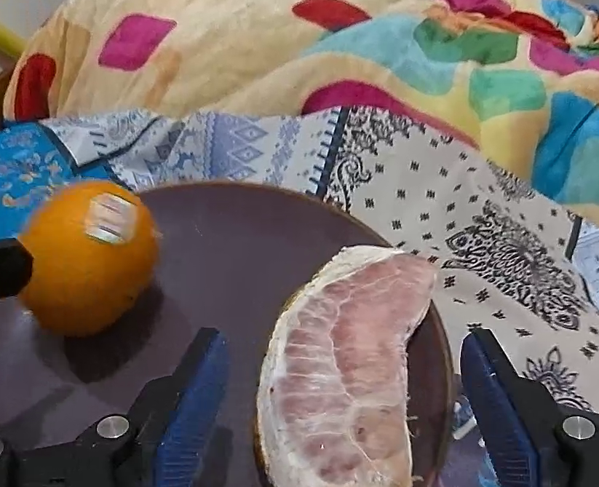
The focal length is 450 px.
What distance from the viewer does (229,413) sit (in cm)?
15.3

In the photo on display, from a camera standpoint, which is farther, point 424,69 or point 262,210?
point 424,69

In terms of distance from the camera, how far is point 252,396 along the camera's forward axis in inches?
6.22

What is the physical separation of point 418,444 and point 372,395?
0.022m

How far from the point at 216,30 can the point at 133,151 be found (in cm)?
16.6

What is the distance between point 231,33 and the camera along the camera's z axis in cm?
43.6

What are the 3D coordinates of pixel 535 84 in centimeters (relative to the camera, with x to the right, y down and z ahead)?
(22.4, -15.3, 37.0)

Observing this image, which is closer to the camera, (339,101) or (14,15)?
(339,101)

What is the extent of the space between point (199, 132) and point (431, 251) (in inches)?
8.17

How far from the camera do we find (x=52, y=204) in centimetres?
14.6

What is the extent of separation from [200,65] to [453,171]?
10.67 inches

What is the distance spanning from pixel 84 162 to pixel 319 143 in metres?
0.209

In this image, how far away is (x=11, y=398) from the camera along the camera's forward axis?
14.8 centimetres

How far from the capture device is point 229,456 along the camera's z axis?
142 millimetres

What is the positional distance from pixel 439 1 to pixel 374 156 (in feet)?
1.541

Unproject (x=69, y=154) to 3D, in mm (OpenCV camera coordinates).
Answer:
(-203, -75, 354)

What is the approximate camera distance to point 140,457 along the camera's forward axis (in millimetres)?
72

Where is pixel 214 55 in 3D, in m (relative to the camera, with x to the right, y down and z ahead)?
(-0.089, -0.188, 0.423)

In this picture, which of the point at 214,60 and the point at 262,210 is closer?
the point at 262,210

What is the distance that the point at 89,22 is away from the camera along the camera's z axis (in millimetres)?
531

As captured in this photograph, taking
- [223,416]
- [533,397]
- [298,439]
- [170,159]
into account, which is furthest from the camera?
[170,159]

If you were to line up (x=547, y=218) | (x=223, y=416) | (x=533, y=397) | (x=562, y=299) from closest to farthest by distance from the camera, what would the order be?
(x=533, y=397), (x=223, y=416), (x=562, y=299), (x=547, y=218)

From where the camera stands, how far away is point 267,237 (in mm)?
205
